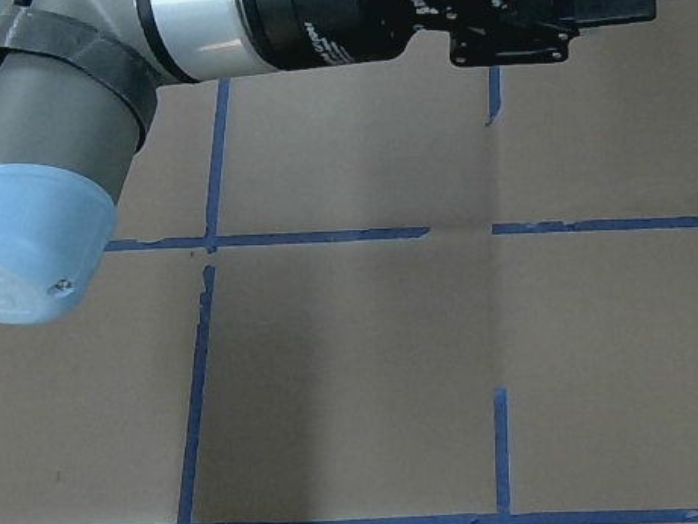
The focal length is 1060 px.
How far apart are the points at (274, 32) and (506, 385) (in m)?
0.432
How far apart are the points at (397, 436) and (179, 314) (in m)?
0.212
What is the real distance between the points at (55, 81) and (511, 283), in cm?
47.3
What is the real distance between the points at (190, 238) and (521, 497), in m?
0.355
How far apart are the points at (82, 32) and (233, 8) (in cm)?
6.8
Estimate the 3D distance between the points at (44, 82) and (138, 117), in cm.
4.7
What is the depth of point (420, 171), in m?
0.909
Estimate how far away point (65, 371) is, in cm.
85.5
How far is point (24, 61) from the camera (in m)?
0.452
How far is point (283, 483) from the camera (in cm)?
80.5
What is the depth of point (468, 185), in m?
0.903
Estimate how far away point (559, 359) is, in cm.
83.3
